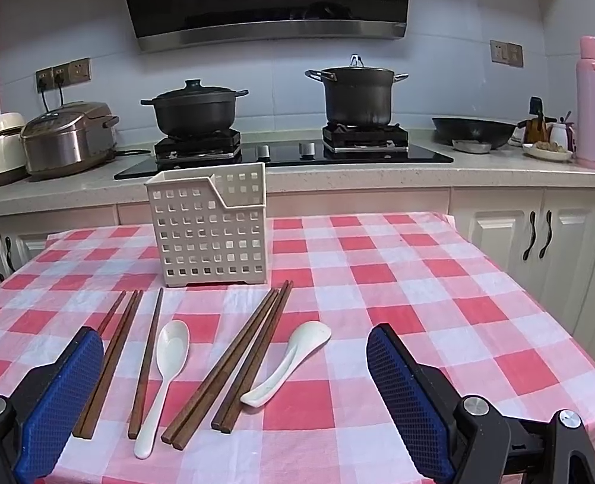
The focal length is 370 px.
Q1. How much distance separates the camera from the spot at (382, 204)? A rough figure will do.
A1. The camera is 76 centimeters from the spot at (382, 204).

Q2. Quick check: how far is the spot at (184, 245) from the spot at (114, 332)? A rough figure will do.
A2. Estimated: 15 centimeters.

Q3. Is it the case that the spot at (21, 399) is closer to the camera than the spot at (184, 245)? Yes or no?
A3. Yes

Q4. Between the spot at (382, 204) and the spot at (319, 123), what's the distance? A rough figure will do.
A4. My estimate is 62 centimeters.

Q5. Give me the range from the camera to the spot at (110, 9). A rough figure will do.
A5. It's 103 centimeters away.

